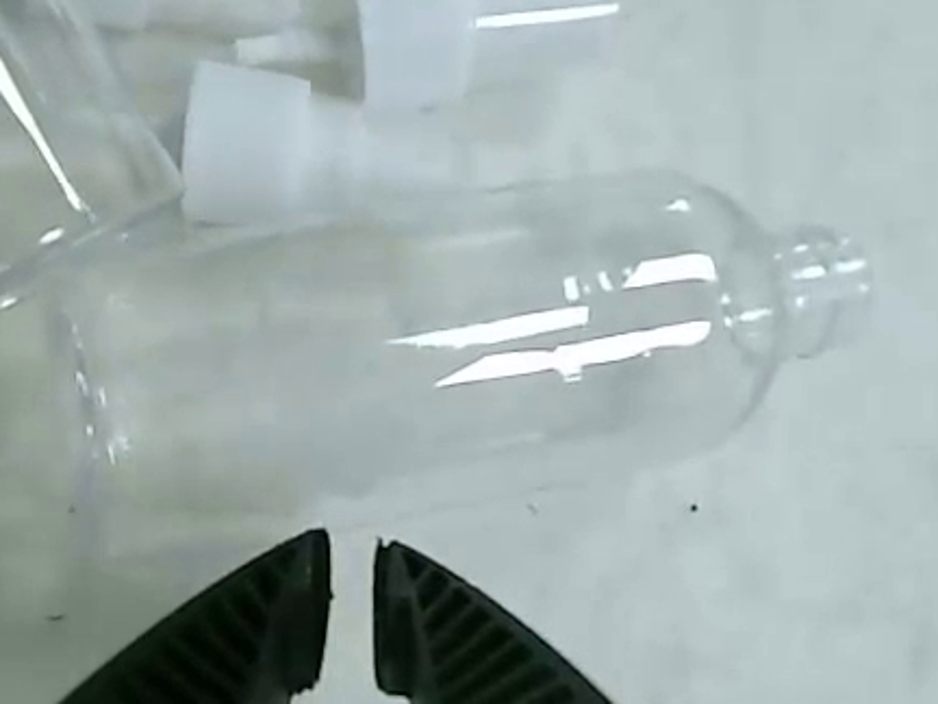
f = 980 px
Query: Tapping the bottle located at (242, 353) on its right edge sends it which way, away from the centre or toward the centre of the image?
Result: away from the centre
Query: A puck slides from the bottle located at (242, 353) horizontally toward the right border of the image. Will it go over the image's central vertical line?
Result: yes
